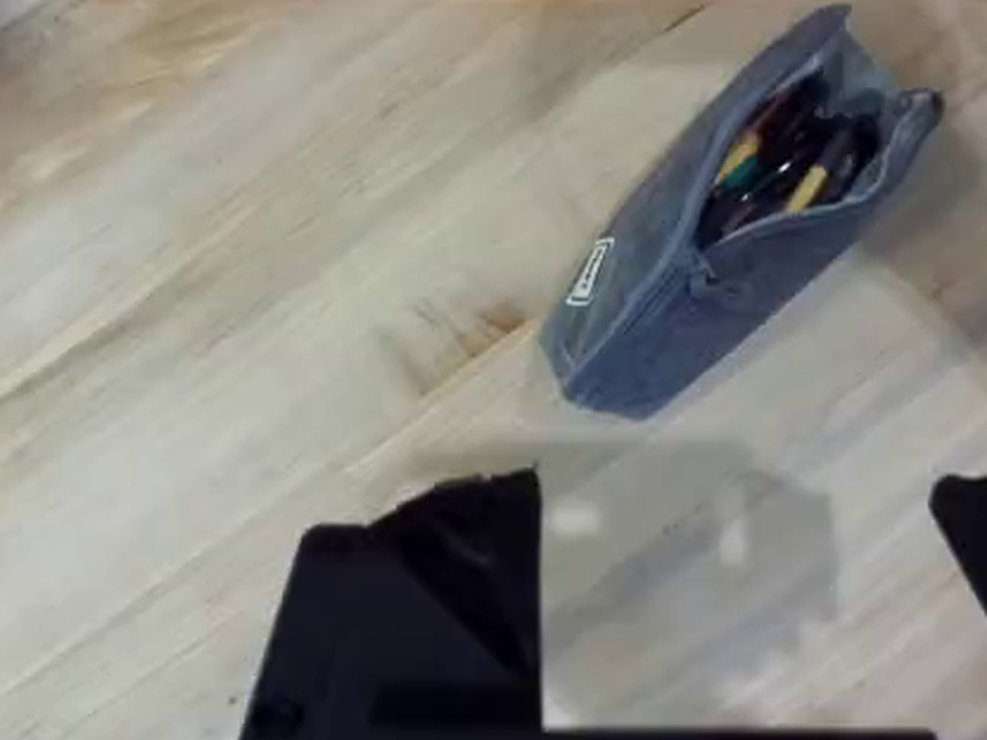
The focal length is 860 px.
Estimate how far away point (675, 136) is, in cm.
48.9
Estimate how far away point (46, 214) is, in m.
0.490
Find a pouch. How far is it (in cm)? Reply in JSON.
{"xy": [667, 302], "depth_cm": 39.3}
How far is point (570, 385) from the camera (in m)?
0.429
